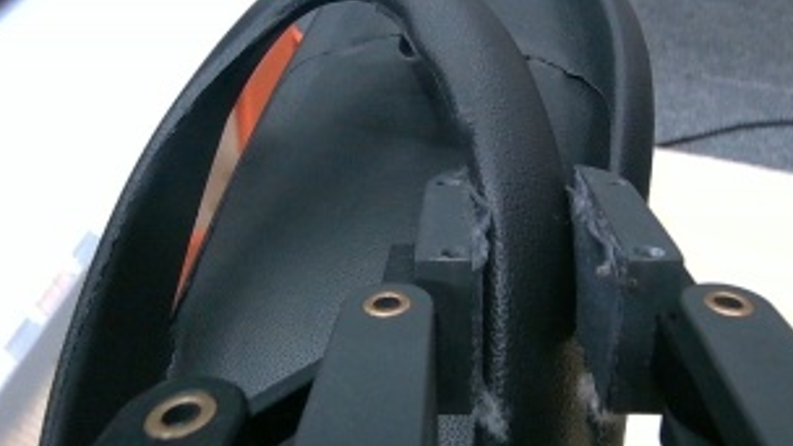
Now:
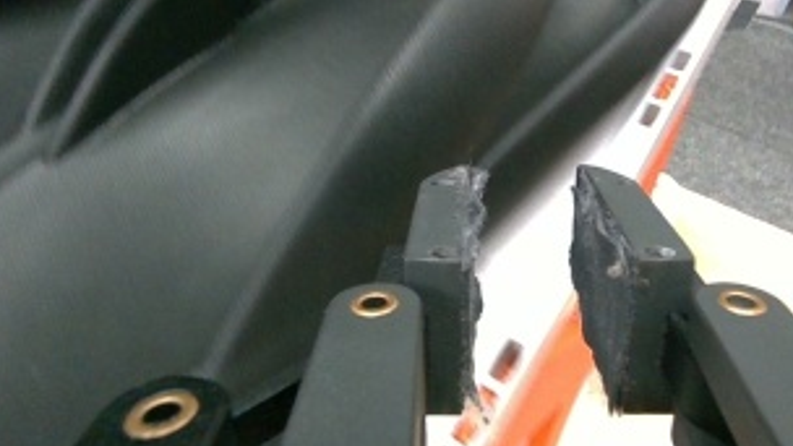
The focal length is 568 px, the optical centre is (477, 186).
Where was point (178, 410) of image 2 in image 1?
on the gripper
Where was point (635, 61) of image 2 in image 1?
moved
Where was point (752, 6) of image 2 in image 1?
out of view
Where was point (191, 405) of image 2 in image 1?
on the gripper
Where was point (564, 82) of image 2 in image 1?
moved
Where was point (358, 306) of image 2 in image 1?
on the gripper
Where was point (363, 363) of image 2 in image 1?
on the gripper
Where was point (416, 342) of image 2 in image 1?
on the gripper
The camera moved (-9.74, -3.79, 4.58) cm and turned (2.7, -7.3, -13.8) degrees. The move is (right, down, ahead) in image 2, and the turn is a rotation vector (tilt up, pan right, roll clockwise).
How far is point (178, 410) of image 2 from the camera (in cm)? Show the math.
In image 1: it moves with the camera, so can't triangulate
Depth by eye ~ 6.0 cm
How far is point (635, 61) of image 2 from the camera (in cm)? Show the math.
In image 1: it moved, so can't triangulate
Depth by eye ~ 17.1 cm
